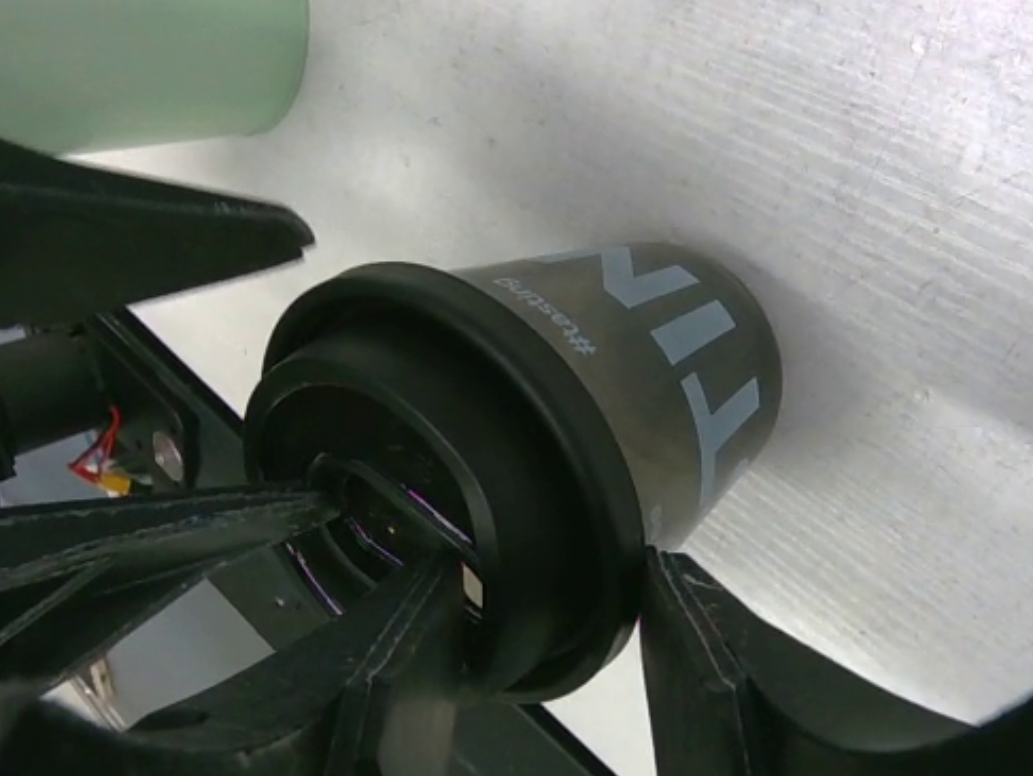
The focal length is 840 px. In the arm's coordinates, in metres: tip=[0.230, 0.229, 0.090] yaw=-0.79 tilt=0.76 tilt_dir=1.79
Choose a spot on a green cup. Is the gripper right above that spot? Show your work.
Green cup: pixel (94, 18)
Spot straight below the gripper: (768, 372)
Error right in the image ≈ -0.182 m
Error up in the image ≈ 0.078 m
Image right, in the arm's axes = (cos(yaw), sin(yaw)) = (cos(-0.79), sin(-0.79)) = (0.704, -0.710)
Image up, in the arm's axes = (-sin(yaw), cos(yaw)) = (0.710, 0.704)
Move = error right × image right + error up × image up = -0.182 × (0.704, -0.710) + 0.078 × (0.710, 0.704) = (-0.073, 0.184) m
New position = tip + move = (0.230, 0.229) + (-0.073, 0.184) = (0.157, 0.413) m
Distance to move = √((-0.073)² + 0.184²) = 0.198 m
Lined up (within 0.02 m)? 0.198 ≥ 0.02, so no
